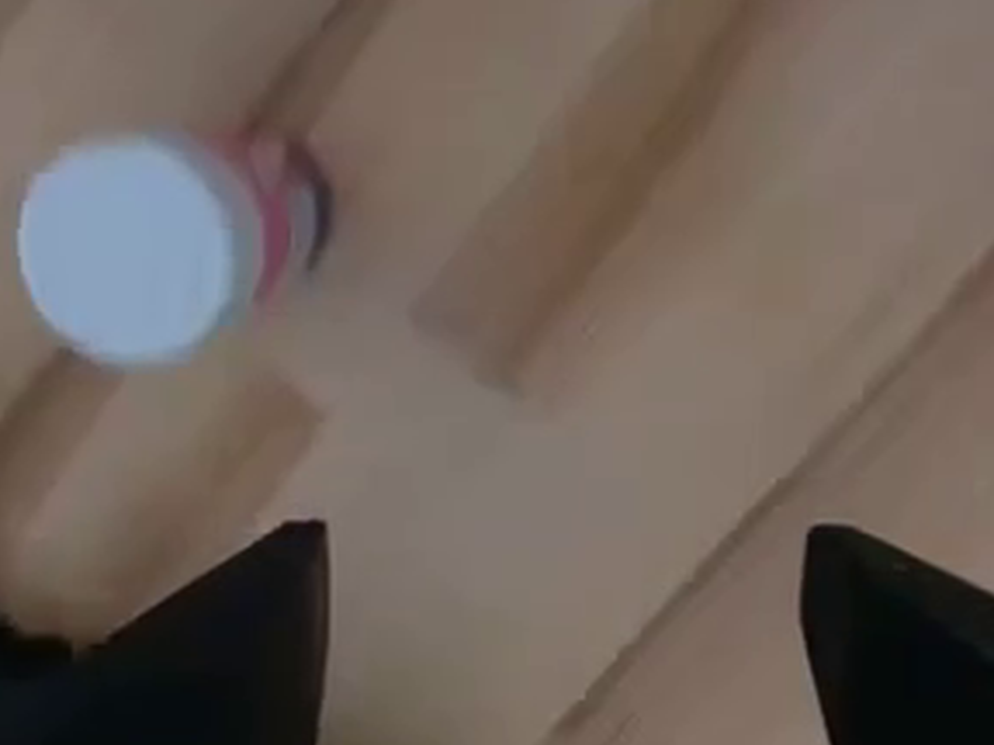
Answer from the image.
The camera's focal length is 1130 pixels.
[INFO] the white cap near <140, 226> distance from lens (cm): 18.0
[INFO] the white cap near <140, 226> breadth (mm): 38
